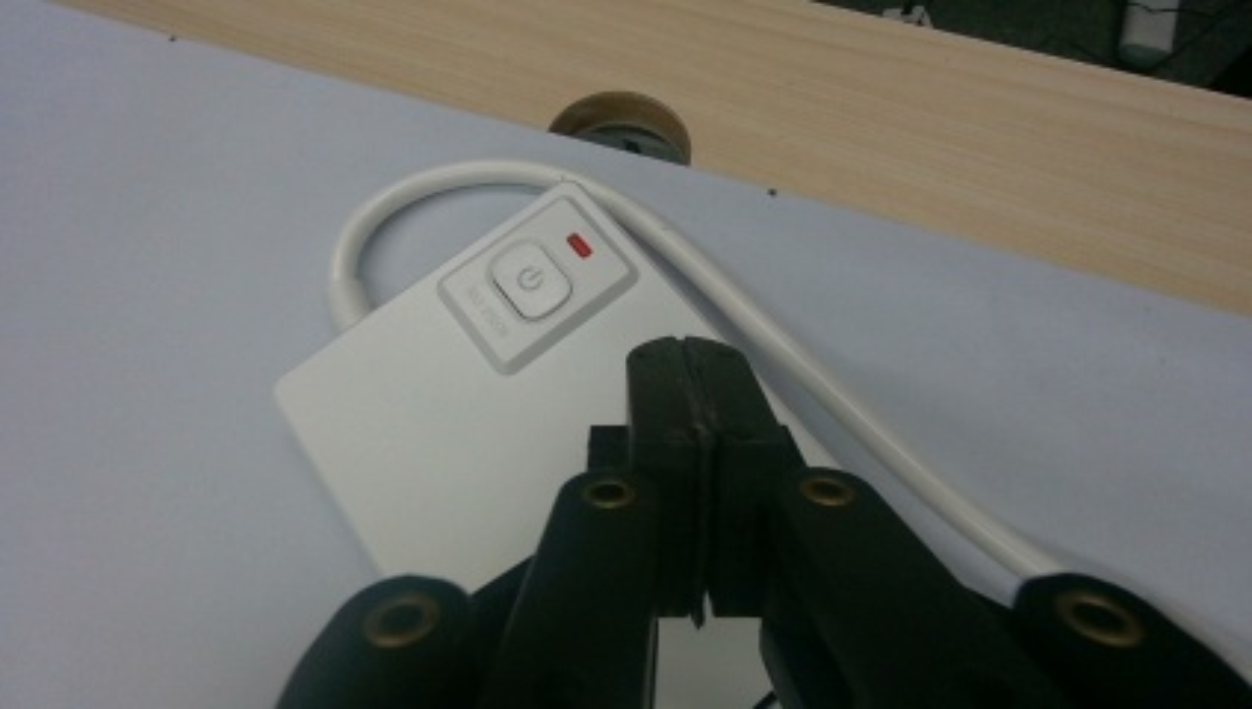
Prompt: Camera-to-power button at (527,276) range?
A: 21.7 cm B: 14.4 cm C: 49.3 cm D: 32.7 cm
Response: B

Prompt: Width of the power button at (527,276) greater than 3.2 cm?
A: No B: Yes
Response: A

